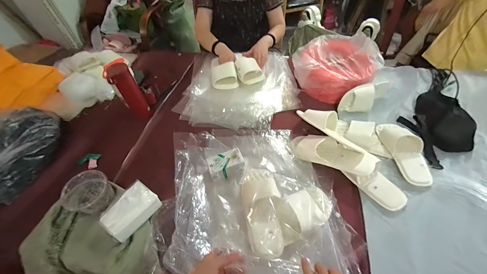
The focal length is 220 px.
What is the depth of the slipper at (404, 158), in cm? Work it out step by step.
Opposite edges: (390, 124), (430, 185)
Real span across the line of sight ~ 22.5 cm
Span in pixels = sqrt((430 - 390)**2 + (185 - 124)**2) = 73 px
Distance = focal length * real span / span in pixels = 220 * 22.5 / 73 = 67.8 cm
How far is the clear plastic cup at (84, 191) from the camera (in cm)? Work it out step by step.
Opposite edges: (60, 193), (115, 193)
Real span across the line of sight ~ 15.5 cm
Span in pixels = 115 - 60 = 55 px
Distance = focal length * real span / span in pixels = 220 * 15.5 / 55 = 62.0 cm
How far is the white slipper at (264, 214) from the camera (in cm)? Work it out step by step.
Opposite edges: (258, 169), (265, 258)
Real span across the line of sight ~ 22.9 cm
Span in pixels = sqrt((265 - 258)**2 + (258 - 169)**2) = 89 px
Distance = focal length * real span / span in pixels = 220 * 22.9 / 89 = 56.6 cm
